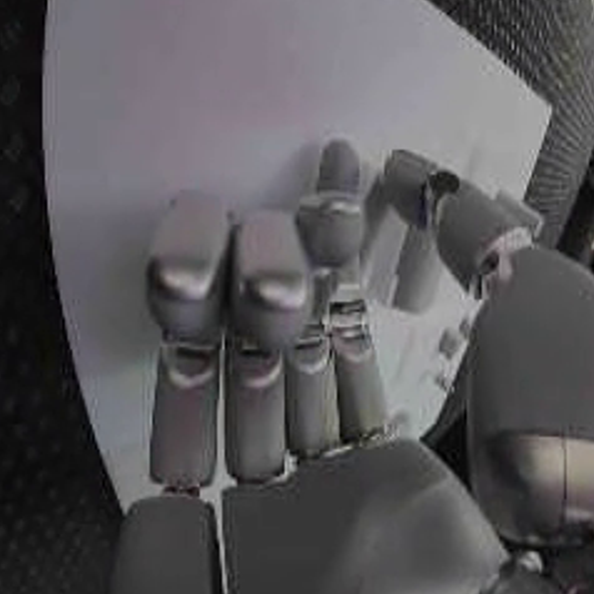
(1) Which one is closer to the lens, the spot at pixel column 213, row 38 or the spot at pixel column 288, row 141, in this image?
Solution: the spot at pixel column 213, row 38
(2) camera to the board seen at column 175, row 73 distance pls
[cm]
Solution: 8.9 cm
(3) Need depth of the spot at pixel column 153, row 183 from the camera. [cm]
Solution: 10.2 cm
